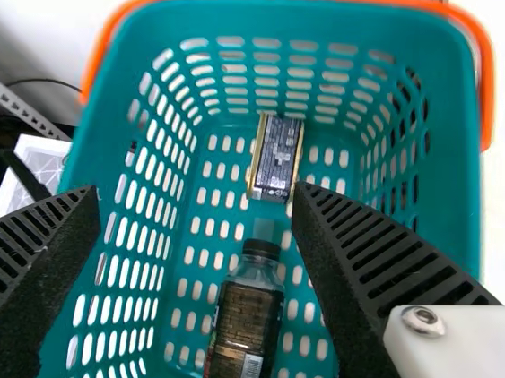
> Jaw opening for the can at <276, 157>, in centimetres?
5.0
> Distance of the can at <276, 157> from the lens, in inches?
15.2
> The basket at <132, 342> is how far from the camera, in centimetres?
35.2
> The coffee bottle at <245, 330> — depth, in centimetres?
32.7
